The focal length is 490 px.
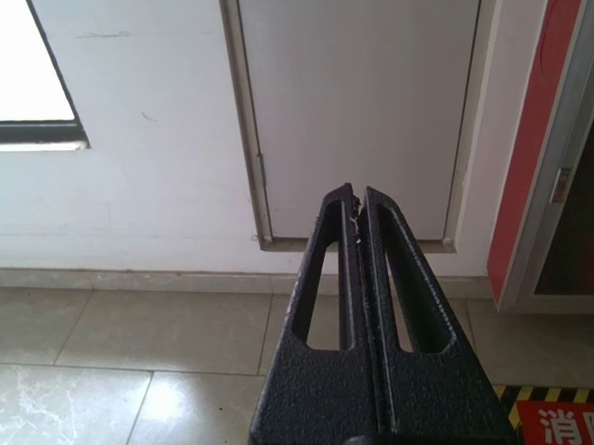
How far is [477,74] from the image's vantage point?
43.22 inches

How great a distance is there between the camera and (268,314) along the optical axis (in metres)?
1.524

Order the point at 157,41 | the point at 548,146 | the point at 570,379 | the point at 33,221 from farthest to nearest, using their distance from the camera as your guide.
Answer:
the point at 33,221, the point at 570,379, the point at 157,41, the point at 548,146

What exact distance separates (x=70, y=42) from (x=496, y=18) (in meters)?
0.924

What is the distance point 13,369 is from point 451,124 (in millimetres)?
1396

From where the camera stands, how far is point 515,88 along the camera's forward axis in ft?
3.515

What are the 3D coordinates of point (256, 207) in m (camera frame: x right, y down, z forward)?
(-0.113, -0.043, 1.391)

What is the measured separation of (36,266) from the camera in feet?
5.384

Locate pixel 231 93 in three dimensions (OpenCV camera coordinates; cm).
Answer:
(-15.1, -30.2, 116.3)

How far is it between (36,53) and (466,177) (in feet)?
3.654

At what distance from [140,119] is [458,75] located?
0.765 meters

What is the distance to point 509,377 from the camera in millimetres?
1290

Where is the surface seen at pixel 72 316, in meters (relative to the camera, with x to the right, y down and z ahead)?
(-0.708, 0.297, 1.582)

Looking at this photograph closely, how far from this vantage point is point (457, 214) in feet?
4.419

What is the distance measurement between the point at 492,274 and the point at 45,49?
4.242 feet

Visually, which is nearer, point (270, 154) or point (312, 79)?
point (312, 79)

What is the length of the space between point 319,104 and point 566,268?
28.06 inches

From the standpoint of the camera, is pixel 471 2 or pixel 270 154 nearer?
pixel 471 2

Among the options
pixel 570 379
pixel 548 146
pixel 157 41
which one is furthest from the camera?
pixel 570 379

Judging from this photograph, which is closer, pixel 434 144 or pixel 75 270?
pixel 434 144

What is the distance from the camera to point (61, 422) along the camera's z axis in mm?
1317

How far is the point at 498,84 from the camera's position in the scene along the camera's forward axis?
42.20 inches

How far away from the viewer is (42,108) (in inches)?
52.61
